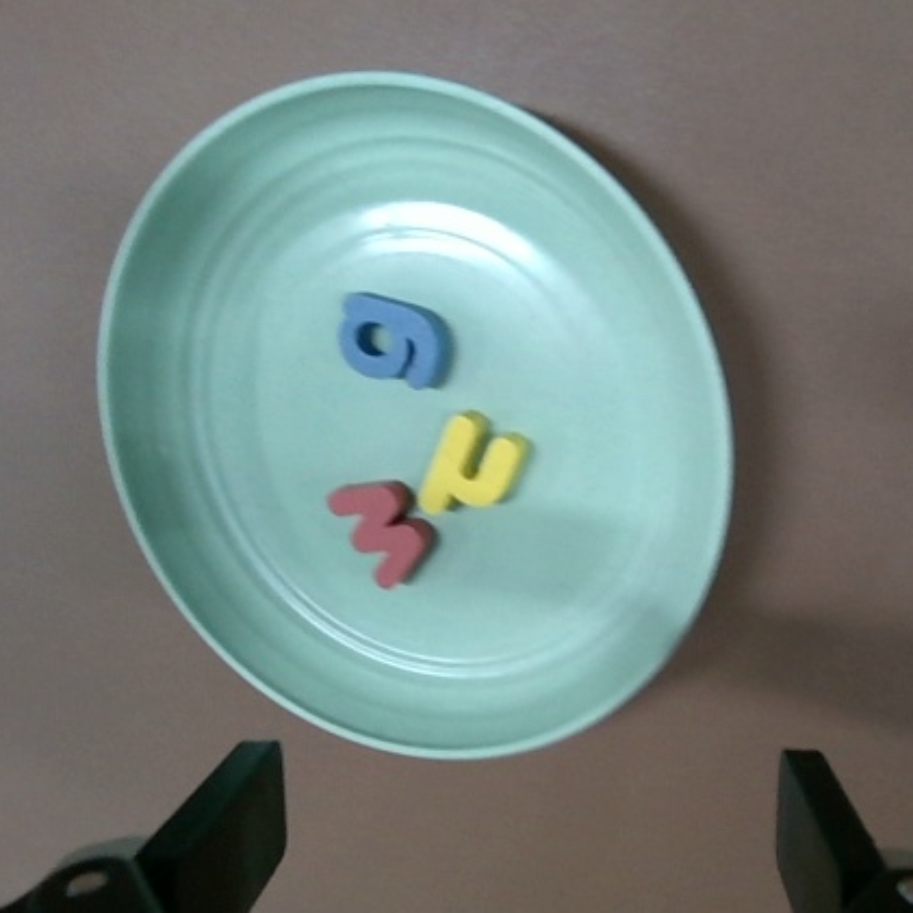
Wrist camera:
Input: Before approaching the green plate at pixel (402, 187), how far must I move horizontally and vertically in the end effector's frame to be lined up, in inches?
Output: Move 1.7 in left and 5.4 in up.
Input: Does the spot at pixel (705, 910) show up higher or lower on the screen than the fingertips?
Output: In the photo, the spot at pixel (705, 910) appears lower than the fingertips.
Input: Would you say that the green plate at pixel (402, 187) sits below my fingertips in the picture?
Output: No.
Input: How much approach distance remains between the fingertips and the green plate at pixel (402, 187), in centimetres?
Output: Around 8.8 cm to go.
